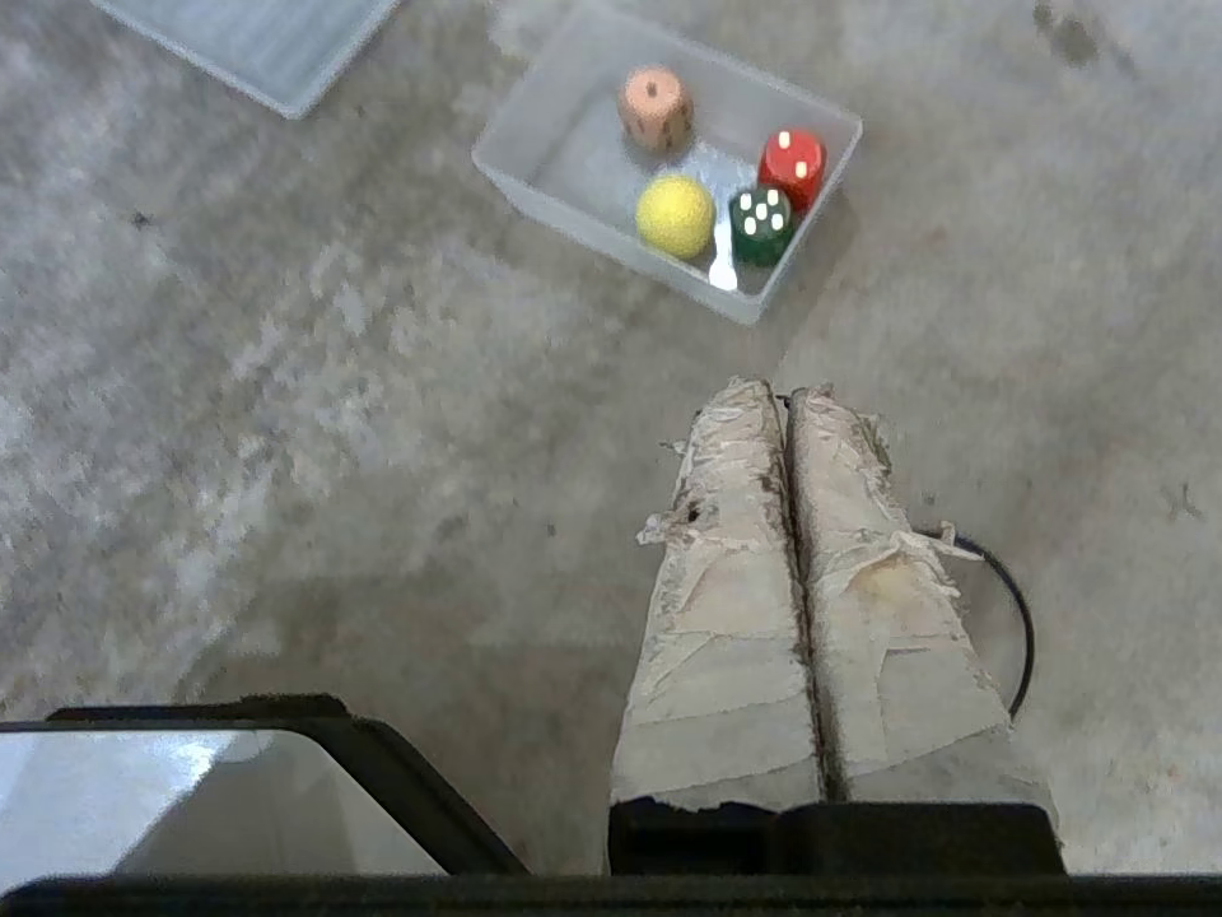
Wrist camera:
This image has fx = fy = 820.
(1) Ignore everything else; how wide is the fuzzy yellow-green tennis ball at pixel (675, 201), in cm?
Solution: About 6.4 cm.
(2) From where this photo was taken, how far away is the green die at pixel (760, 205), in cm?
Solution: Maybe 64.5 cm.
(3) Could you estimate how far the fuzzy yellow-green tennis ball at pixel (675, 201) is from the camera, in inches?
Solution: Around 25.4 in.
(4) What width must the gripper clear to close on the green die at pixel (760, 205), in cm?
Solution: 4.9 cm
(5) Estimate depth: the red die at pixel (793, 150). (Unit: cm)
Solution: That's 65.9 cm.
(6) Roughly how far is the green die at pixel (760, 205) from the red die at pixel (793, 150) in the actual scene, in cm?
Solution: Straight line: 5.8 cm.
